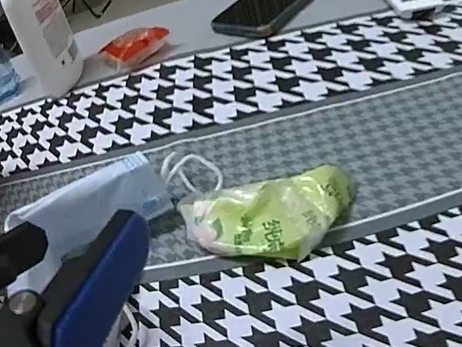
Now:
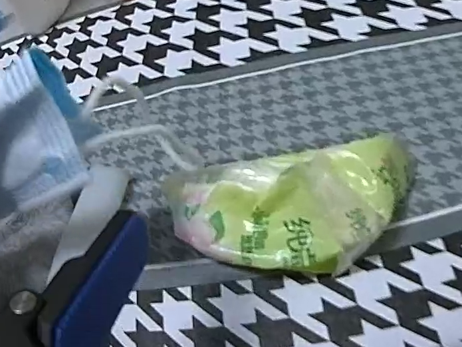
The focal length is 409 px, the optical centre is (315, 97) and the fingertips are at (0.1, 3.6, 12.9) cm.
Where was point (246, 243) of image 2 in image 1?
[238, 239]
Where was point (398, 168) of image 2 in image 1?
[341, 187]
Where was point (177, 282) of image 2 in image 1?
[189, 273]
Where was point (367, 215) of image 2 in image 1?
[317, 215]
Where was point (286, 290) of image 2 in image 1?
[266, 273]
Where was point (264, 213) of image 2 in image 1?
[249, 218]
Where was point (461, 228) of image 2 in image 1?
[389, 227]
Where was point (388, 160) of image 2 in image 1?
[333, 180]
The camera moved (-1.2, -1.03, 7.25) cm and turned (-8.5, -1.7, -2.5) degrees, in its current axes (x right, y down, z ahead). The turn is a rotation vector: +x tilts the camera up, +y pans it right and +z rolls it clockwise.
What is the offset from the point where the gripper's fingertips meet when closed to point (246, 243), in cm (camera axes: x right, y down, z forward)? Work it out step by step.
Same point in image 1: (238, 239)
Lens distortion: small
Corrected for the turn = (238, 239) rotated by (8.5, 1.7, 2.5) degrees = (249, 170)
Disparity in y = 170 - 243 = -73 px
Pixels from centre = 170 - 97 = 73 px
Depth = (focal length * move down - pixels from centre * move ahead) / disparity = (409 * (-1.03) - 73 * 7.25) / (-73) = (-421.27 - 529.25) / (-73) = -950.52 / (-73) = 13.0 cm
Right of the camera ≈ -2.3 cm
Down from the camera ≈ 4.9 cm
From the fingertips = (right, down, depth) - fingertips = (-2.3, 4.9, 13.0) - (0.1, 3.6, 12.9) = (-2.4, 1.3, 0.1) cm
Between the fingers? maybe
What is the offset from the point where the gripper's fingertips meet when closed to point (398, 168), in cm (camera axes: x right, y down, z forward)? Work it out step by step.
Same point in image 1: (341, 187)
Lens distortion: small
Corrected for the turn = (341, 187) rotated by (8.5, 1.7, 2.5) degrees = (350, 126)
Disparity in x = 350 - 398 = -48 px
Pixels from centre = 350 - 315 = 35 px
Depth = (focal length * move right - pixels from centre * move ahead) / disparity = (409 * (-1.2) - 35 * 7.25) / (-48) = (-490.8 - 253.75) / (-48) = -744.55 / (-48) = 15.5 cm
Right of the camera = (x - centre x) * depth / focal length = (398 - 315) * 15.5 / 409 = 3.1 cm
Down from the camera = (y - centre y) * depth / focal length = (168 - 97) * 15.5 / 409 = 2.7 cm
From the fingertips = (right, down, depth) - fingertips = (3.1, 2.7, 15.5) - (0.1, 3.6, 12.9) = (3.0, -0.9, 2.6) cm
Between the fingers? no
